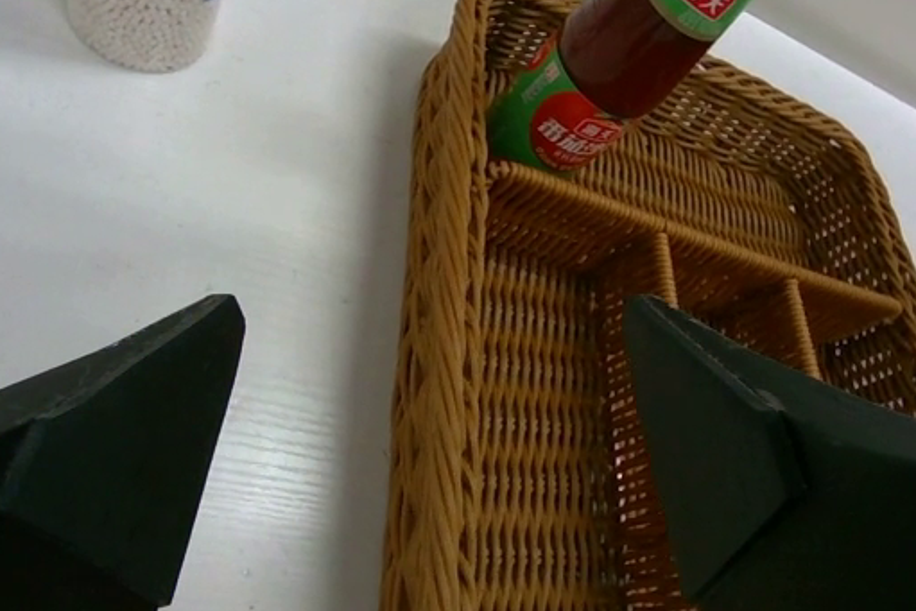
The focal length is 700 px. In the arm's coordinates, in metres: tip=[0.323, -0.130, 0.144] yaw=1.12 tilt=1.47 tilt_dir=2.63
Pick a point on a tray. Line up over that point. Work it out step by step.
Tray: pixel (545, 404)
Spot straight below the gripper: (260, 457)
Offset right in the image ~ 0.116 m
Offset up in the image ~ 0.035 m
Image right, in the arm's axes = (cos(yaw), sin(yaw)) = (cos(1.12), sin(1.12)) = (0.436, 0.900)
Image up, in the arm's axes = (-sin(yaw), cos(yaw)) = (-0.900, 0.436)
Move = offset right * image right + offset up * image up = 0.116 * (0.436, 0.900) + 0.035 * (-0.900, 0.436) = (0.019, 0.120) m
New position = tip + move = (0.323, -0.130) + (0.019, 0.120) = (0.342, -0.010) m
Length of the move = sqrt(0.019**2 + 0.120**2) = 0.121 m
Lined up to begin with (within 0.02 m)? 0.121 >= 0.02, so no
